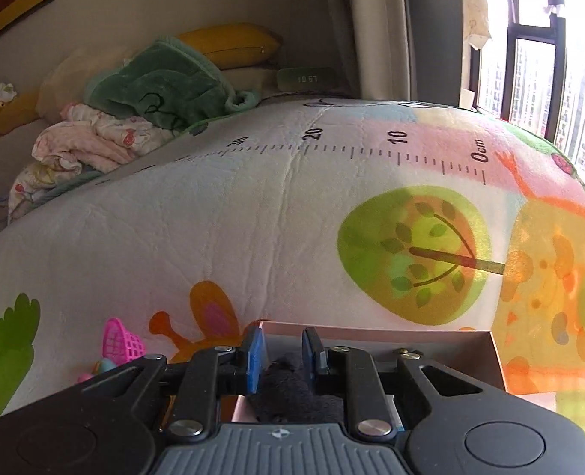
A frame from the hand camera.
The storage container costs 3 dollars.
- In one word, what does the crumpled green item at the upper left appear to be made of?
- Fabric
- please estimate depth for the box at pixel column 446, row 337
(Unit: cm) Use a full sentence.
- The box at pixel column 446, row 337 has a depth from the camera of 22.6 centimetres.
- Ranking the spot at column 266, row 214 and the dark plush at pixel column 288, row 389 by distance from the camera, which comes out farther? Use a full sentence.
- Checking the spot at column 266, row 214 against the dark plush at pixel column 288, row 389, the farther from the camera turns out to be the spot at column 266, row 214.
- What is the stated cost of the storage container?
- The storage container costs 3 dollars.
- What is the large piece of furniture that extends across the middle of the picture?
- A bed
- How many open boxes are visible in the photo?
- There is one open box visible.
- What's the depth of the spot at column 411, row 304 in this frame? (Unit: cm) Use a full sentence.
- The camera is separated from the spot at column 411, row 304 by 29.1 centimetres.
